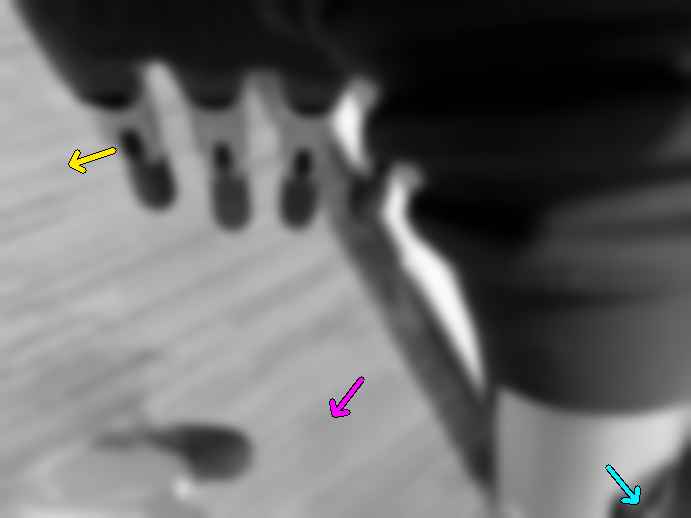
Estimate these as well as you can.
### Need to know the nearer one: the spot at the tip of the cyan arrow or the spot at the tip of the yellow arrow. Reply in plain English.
Comparing how far the spot at the tip of the cyan arrow and the spot at the tip of the yellow arrow are from the camera, the nearer is the spot at the tip of the cyan arrow.

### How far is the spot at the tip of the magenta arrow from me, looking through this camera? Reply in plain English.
The image puts the spot at the tip of the magenta arrow at a depth of 56.4 centimetres.

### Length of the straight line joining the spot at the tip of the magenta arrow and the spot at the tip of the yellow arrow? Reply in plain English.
The spot at the tip of the magenta arrow and the spot at the tip of the yellow arrow are 41.5 centimetres apart.

